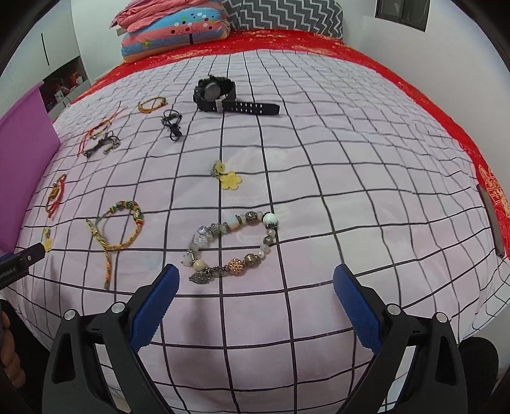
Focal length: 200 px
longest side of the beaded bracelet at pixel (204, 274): 79 mm
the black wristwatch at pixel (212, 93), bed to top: 36 mm
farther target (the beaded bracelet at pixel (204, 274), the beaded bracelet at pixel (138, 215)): The beaded bracelet at pixel (138, 215)
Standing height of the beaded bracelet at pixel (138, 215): 16 mm
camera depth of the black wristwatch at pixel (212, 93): 260 mm
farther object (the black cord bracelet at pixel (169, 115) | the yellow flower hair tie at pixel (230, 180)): The black cord bracelet
